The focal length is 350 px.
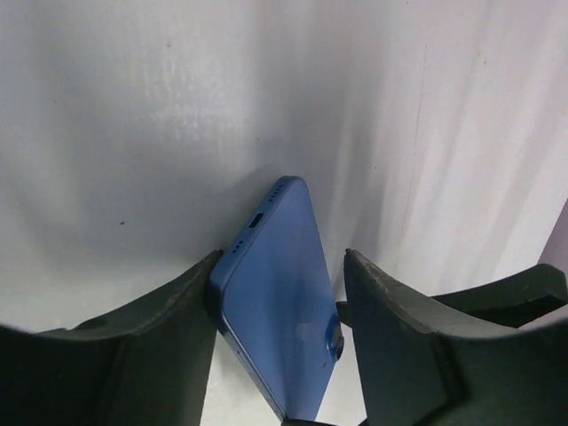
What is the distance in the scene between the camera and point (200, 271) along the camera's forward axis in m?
0.114

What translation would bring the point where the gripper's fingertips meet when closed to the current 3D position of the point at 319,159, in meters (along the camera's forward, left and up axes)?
(0.014, -0.018, 0.042)

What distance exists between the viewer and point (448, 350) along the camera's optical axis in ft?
0.172

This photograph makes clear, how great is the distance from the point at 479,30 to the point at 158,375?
0.238 metres

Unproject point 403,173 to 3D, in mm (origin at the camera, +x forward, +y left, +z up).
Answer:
(212, -73, 23)

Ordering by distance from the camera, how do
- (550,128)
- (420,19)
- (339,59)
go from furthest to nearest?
(550,128), (420,19), (339,59)

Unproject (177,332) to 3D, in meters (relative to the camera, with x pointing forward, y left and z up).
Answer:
(0.087, 0.027, -0.031)

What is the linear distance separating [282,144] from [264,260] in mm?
50

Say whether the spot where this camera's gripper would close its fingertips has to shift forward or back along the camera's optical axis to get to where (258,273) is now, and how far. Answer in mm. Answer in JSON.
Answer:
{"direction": "back", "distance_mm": 21}

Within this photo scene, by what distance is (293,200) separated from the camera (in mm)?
150

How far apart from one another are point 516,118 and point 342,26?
0.729ft

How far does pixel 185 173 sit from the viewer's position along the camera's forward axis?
0.411 ft

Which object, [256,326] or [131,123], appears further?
[256,326]

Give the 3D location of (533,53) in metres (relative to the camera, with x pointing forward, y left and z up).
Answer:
(0.255, -0.186, 0.117)

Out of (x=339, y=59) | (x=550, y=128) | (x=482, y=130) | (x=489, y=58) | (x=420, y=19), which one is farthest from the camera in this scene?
(x=550, y=128)

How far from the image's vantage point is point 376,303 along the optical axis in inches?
3.66

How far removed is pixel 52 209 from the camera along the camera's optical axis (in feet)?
0.339

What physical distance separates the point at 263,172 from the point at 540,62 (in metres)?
0.262

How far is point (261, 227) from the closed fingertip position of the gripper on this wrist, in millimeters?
24

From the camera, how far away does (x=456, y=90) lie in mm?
211

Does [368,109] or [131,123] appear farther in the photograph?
[368,109]

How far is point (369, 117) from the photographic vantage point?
17.3cm

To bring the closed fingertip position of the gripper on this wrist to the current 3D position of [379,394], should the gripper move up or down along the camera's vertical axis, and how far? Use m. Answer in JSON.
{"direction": "down", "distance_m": 0.032}

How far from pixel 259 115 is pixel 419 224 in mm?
168

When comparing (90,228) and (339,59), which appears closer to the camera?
(90,228)

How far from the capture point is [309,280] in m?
0.167

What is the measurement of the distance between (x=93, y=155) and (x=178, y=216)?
37 mm
